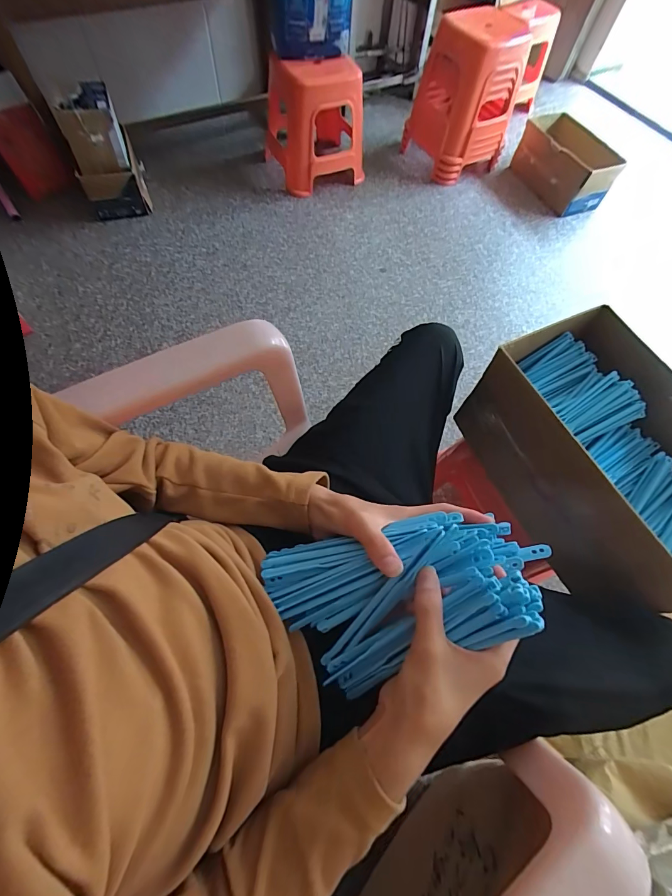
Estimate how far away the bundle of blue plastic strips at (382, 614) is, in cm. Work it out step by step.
Edges: (286, 625), (551, 550)
True span ≈ 21.2 cm
Apparent span = sqrt((551 - 286)^2 + (625 - 550)^2) = 275 px
Focal length ≈ 380 px
Distance = focal length * true span / apparent span = 380 * 21.2 / 275 = 29.3 cm
